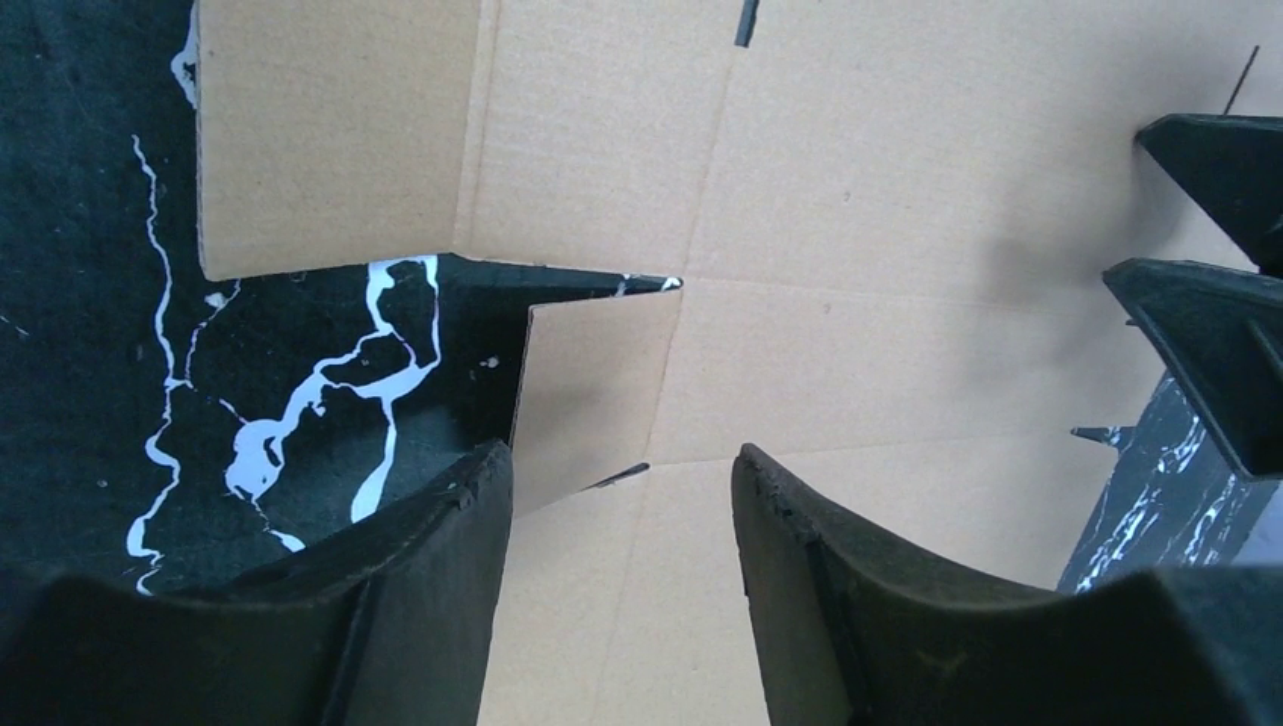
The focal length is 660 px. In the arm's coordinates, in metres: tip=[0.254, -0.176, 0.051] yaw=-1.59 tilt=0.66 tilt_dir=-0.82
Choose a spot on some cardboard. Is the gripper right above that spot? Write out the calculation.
Cardboard: pixel (879, 174)
Where the gripper would land: (558, 387)
Offset right in the image: about 0.108 m
Offset up in the image: about 0.048 m
Image right, in the arm's axes = (cos(yaw), sin(yaw)) = (cos(-1.59), sin(-1.59)) = (-0.019, -1.000)
Image up, in the arm's axes = (-sin(yaw), cos(yaw)) = (1.000, -0.019)
Move = offset right * image right + offset up * image up = 0.108 * (-0.019, -1.000) + 0.048 * (1.000, -0.019) = (0.046, -0.109) m
New position = tip + move = (0.254, -0.176) + (0.046, -0.109) = (0.300, -0.285) m
Length of the move = sqrt(0.046^2 + (-0.109)^2) = 0.118 m
Lined up (within 0.02 m)? 0.118 >= 0.02, so no
